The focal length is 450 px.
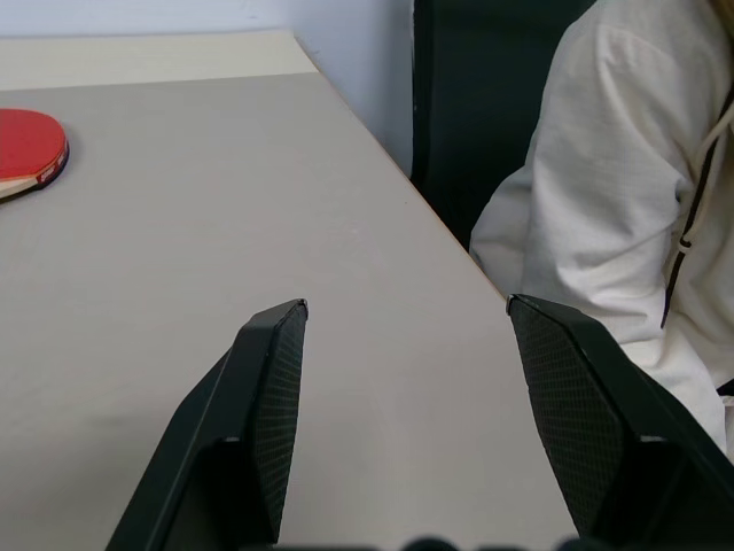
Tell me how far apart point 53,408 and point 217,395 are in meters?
0.20

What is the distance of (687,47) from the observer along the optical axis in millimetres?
325

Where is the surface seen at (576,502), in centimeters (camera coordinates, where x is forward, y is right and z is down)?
(7.2, 3.5, 3.6)

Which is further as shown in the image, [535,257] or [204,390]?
[535,257]

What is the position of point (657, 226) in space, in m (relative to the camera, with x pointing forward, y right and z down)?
(0.380, 0.252, -0.041)

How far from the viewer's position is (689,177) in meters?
0.36

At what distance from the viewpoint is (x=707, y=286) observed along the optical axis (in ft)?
1.27

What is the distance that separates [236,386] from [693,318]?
1.554ft

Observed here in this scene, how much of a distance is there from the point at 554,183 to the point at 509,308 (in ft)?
1.16

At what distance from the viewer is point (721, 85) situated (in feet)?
1.06

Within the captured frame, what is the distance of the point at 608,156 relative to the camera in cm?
37.6

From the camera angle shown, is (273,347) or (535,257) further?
(535,257)

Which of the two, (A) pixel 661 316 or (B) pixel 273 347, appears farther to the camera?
(A) pixel 661 316

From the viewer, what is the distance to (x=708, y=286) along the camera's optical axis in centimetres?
38.7

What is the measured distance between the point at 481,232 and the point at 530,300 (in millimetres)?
426

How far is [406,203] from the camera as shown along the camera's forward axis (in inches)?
15.19

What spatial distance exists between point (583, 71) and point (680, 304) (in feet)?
0.76

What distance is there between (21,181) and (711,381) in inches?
24.09

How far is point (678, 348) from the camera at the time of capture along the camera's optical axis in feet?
1.39

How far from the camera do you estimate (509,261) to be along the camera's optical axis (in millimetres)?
466

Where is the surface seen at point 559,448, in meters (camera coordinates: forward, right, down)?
(0.078, 0.034, 0.030)

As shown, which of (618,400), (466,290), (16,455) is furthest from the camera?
(466,290)

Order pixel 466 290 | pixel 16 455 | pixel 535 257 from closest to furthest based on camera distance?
1. pixel 16 455
2. pixel 466 290
3. pixel 535 257
